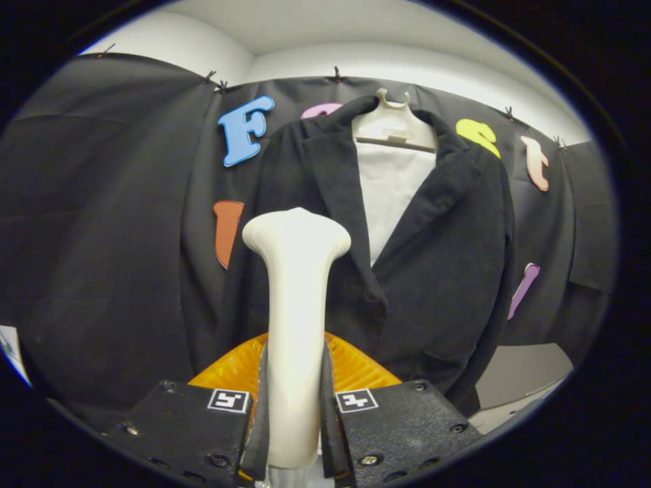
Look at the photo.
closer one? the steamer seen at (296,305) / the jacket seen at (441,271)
Pretty sure it's the steamer.
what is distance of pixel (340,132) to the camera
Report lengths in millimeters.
Somewhere near 260 mm.
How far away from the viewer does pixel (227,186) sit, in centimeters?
About 71.2 cm.
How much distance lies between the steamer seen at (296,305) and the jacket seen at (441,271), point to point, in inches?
Best guess: 8.3 in.
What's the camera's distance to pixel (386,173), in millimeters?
It's about 264 mm away.
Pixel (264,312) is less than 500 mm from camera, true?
yes
